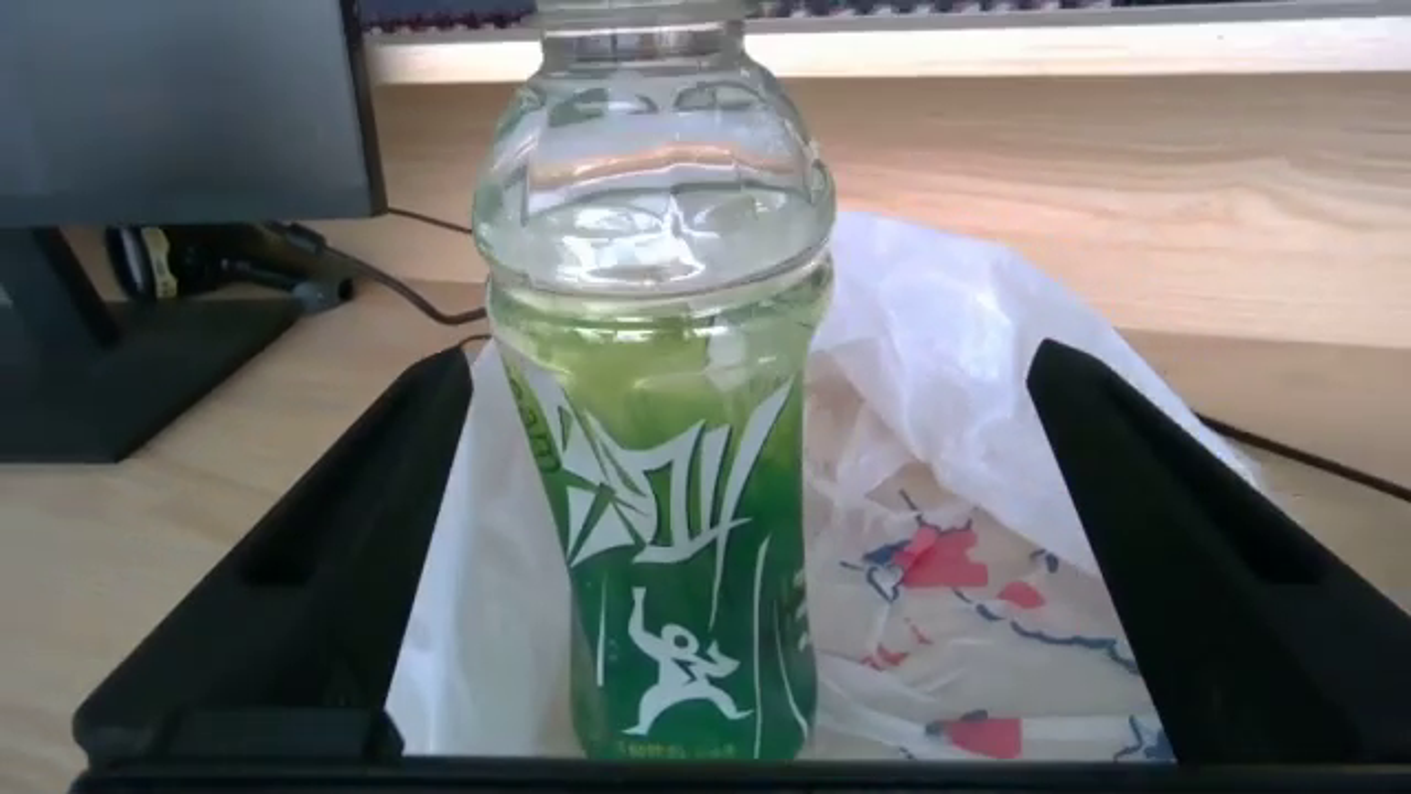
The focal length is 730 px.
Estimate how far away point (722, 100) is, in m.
0.12
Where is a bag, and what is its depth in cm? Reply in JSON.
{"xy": [973, 351], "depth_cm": 29.7}
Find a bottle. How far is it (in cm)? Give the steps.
Position in the image: (662, 444)
Edges: (508, 379), (803, 379)
Size in the image = 803 - 508 = 295 px
True size: about 5.9 cm
Distance = focal length * true size / size in the image = 730 * 5.9 / 295 = 14.6 cm
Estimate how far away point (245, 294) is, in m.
0.58
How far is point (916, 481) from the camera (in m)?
0.32
